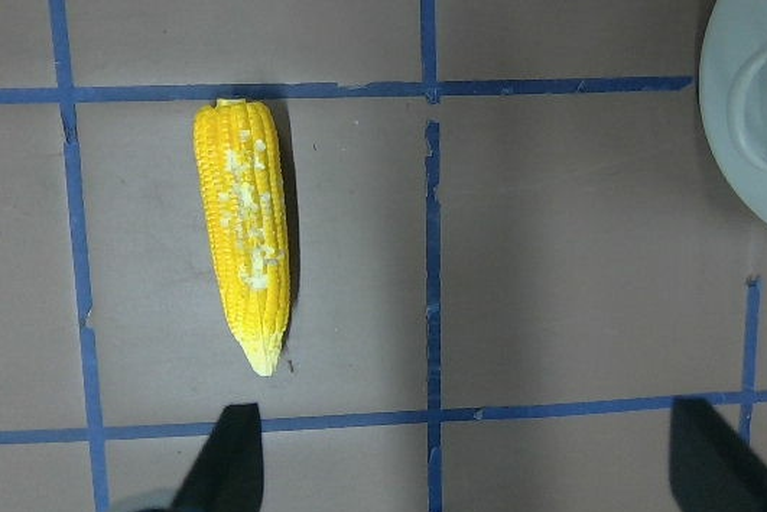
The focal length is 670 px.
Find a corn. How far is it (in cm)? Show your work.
Pixel: (236, 141)
Endpoints: (231, 100), (262, 375)
Apparent size = √((262 − 231)² + (375 − 100)²) = 277 px
Physical size ≈ 18.2 cm
Distance from the camera = focal length × physical size ÷ apparent size = 670 × 18.2 ÷ 277 = 44.0 cm
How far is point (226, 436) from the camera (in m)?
0.13
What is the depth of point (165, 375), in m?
0.47
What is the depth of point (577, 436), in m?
0.50
